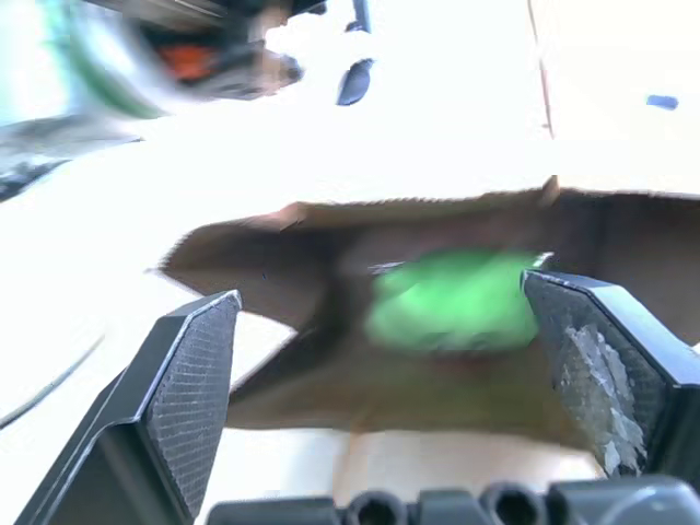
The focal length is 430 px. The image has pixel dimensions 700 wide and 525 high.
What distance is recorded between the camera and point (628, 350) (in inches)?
2.62

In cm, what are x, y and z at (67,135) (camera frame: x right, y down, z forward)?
(-11.2, -5.2, 17.2)

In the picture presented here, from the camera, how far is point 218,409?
0.286ft

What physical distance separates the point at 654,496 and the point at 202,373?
71mm

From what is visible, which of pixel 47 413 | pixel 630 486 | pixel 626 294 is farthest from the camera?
pixel 47 413

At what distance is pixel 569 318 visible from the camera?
83mm

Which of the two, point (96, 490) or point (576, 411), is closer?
point (96, 490)

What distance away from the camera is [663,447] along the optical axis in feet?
0.200

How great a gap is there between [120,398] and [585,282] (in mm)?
83

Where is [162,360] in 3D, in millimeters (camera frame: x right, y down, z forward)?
(-29, 16, 69)

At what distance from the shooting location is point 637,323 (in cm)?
6.8

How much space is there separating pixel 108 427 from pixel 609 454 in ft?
0.256

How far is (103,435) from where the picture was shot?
58mm

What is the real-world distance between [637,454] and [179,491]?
7.1 cm

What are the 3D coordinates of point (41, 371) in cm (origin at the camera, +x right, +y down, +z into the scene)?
(-22.0, 7.8, 30.9)

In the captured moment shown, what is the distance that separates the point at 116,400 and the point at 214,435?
0.086 feet

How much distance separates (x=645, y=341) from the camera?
0.065 m

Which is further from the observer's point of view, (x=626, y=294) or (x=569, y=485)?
(x=626, y=294)

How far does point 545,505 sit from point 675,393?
0.078ft

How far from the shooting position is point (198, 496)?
2.89 inches

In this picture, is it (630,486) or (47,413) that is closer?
(630,486)

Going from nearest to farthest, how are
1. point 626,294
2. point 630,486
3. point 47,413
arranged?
point 630,486, point 626,294, point 47,413

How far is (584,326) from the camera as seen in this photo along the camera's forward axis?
0.078m
